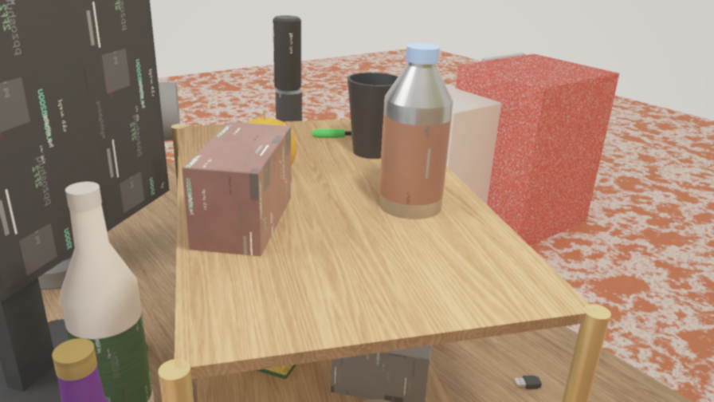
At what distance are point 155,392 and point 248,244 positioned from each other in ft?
1.181

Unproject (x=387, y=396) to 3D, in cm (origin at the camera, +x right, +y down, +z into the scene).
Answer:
(3.8, 23.9, 73.7)

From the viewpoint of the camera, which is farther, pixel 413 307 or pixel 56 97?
pixel 56 97

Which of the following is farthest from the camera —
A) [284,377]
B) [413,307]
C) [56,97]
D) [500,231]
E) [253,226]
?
[284,377]

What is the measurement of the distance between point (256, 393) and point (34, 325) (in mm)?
283

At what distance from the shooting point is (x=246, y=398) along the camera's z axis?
73.8 cm

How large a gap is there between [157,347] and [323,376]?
0.240m

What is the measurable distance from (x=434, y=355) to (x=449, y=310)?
41.5cm

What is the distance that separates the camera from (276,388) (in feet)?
2.483

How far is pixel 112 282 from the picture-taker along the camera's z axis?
23.91 inches

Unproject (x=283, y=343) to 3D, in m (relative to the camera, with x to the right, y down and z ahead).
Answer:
(-0.050, 0.096, 0.407)

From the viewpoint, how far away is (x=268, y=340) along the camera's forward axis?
409 mm

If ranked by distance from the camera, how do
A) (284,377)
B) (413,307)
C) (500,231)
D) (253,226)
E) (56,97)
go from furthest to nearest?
1. (284,377)
2. (56,97)
3. (500,231)
4. (253,226)
5. (413,307)

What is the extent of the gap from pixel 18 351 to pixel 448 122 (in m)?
0.570

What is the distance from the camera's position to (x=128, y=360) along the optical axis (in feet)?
2.107

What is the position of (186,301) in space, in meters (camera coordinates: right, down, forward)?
(-0.127, 0.074, 0.447)

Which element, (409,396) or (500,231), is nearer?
(500,231)

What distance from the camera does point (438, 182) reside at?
1.897ft

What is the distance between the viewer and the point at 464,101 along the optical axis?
8.097 ft

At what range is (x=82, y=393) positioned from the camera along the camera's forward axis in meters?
0.476

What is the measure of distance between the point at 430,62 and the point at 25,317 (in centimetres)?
56.0

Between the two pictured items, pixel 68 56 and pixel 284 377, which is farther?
pixel 284 377

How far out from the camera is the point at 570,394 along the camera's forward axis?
482 millimetres
